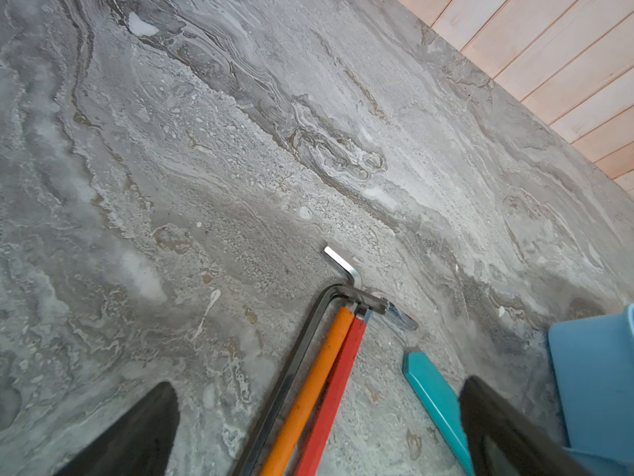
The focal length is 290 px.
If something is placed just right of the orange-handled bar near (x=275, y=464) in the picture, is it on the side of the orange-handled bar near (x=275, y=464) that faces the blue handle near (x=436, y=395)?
yes
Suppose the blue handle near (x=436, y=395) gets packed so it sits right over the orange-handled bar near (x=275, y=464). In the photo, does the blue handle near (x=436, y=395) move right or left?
left
